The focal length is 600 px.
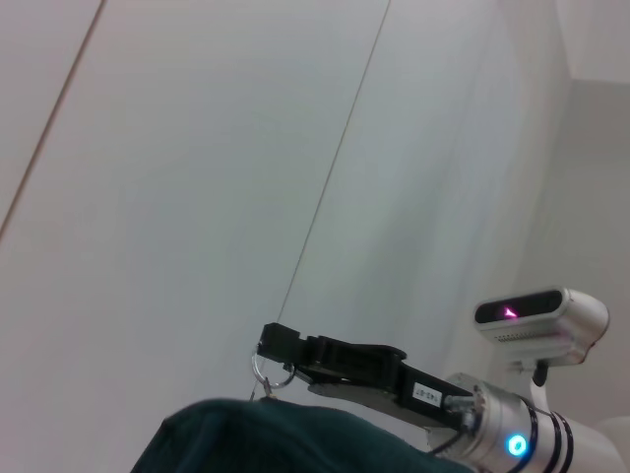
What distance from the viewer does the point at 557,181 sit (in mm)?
1749

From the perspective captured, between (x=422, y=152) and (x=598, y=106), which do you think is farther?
(x=598, y=106)

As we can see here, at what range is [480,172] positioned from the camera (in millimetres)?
1233

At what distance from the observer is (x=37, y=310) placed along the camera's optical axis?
46.6cm

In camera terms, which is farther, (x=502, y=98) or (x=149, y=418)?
(x=502, y=98)

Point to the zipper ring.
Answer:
(269, 373)

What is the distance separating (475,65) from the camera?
42.68 inches

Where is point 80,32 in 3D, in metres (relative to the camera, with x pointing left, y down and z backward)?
(0.166, -0.151, -0.441)

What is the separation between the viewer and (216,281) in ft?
2.061

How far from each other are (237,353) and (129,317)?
0.577 feet

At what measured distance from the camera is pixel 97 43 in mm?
455

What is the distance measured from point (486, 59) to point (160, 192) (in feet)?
2.634

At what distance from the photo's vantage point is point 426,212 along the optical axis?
1.047m

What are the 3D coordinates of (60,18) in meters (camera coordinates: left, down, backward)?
(0.175, -0.156, -0.426)

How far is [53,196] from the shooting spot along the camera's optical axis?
455mm

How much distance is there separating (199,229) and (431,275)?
2.111 ft

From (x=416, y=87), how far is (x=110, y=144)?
0.554 meters

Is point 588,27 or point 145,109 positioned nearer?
point 145,109
